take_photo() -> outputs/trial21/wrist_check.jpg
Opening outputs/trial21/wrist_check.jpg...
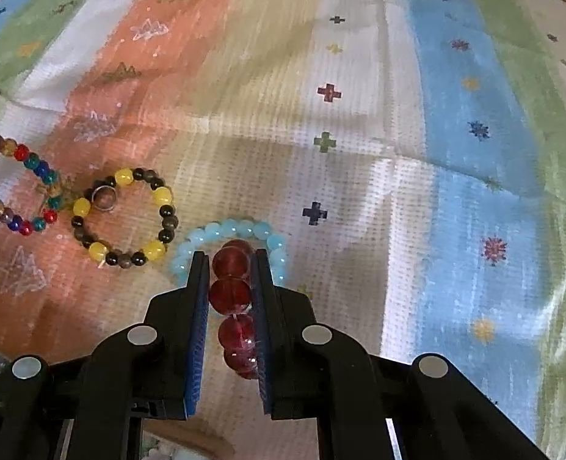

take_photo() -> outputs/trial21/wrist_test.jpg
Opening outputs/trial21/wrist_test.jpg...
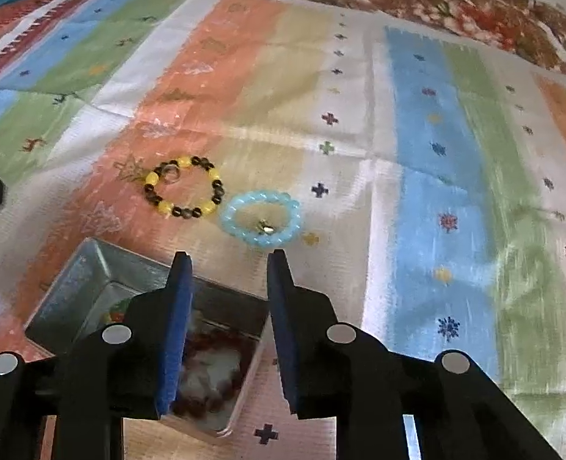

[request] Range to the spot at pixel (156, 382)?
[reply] Maybe 7.1 cm.
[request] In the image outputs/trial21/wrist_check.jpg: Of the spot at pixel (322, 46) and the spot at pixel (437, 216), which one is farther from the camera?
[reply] The spot at pixel (322, 46) is more distant.
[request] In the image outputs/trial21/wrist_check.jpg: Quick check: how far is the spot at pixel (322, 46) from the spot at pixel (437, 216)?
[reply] My estimate is 19.0 cm.
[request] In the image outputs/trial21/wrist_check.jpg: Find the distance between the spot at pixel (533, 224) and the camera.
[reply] It's about 25.7 cm away.
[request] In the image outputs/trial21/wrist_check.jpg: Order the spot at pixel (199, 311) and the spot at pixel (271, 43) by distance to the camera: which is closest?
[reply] The spot at pixel (199, 311) is in front.
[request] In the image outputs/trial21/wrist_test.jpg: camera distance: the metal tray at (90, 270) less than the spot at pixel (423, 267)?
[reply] Yes
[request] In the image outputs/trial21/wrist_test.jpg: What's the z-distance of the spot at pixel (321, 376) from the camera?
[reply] It's 7.8 cm away.
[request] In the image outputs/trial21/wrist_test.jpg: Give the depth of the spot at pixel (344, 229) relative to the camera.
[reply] Approximately 34.3 cm.
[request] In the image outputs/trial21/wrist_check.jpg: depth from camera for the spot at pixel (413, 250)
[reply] Its depth is about 24.4 cm.
